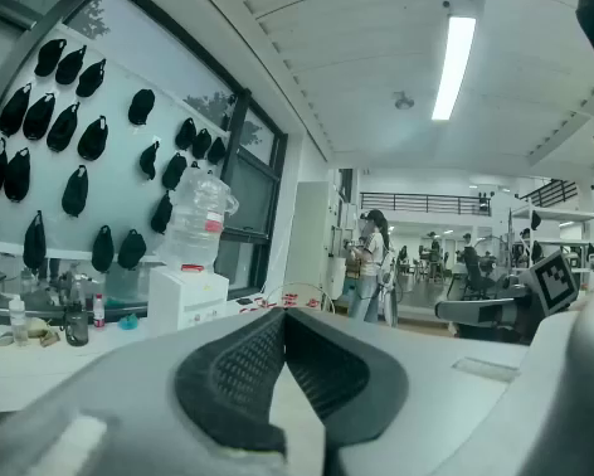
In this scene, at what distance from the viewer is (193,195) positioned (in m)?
0.793

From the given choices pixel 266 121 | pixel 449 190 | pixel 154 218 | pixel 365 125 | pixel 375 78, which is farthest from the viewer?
pixel 449 190

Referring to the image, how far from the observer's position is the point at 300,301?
215.8 centimetres

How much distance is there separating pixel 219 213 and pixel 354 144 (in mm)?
3091

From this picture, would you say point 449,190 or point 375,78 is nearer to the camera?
point 375,78

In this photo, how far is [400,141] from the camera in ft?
9.098

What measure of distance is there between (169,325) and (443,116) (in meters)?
2.834

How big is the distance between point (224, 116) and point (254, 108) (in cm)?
50.5

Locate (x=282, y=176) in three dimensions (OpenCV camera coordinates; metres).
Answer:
(-0.195, -0.844, 2.531)

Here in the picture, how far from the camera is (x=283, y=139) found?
255.5 centimetres

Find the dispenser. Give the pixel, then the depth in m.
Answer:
(189, 291), 0.738 m

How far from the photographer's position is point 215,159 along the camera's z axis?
5.055 feet

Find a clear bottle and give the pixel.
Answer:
(201, 224)

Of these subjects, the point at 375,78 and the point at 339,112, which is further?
the point at 339,112

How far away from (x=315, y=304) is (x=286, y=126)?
2308 mm

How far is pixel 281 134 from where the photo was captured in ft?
8.258

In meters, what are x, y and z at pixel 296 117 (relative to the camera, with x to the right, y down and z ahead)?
(0.011, -1.567, 2.196)

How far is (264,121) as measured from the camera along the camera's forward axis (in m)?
2.147

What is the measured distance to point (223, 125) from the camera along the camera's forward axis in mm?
1587
